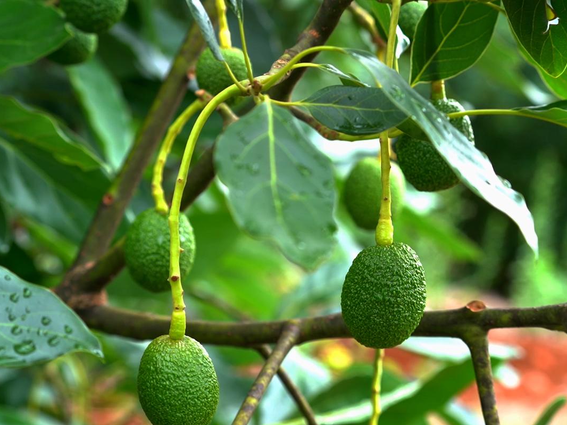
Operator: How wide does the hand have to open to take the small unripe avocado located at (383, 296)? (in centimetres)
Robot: 6.7
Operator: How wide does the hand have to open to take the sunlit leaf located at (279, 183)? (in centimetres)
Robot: 7.2
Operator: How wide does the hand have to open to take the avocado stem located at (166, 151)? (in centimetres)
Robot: 0.8
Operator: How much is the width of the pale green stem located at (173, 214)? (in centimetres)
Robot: 0.7
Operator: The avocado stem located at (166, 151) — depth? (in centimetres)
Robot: 106.0
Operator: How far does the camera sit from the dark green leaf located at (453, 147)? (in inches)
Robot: 32.2
